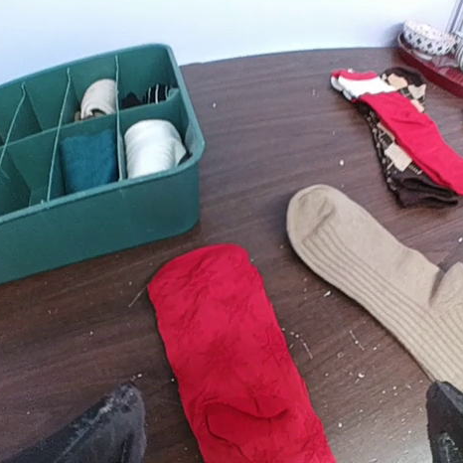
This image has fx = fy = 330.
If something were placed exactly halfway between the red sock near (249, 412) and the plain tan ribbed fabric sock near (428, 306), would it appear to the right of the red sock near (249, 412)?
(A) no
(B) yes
B
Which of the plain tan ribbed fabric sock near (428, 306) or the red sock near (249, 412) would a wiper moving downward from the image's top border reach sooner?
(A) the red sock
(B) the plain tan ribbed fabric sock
B
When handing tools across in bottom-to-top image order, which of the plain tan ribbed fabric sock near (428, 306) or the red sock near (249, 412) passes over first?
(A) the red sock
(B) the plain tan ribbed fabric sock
A
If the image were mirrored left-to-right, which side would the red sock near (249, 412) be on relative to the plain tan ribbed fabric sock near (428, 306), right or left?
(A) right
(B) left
A
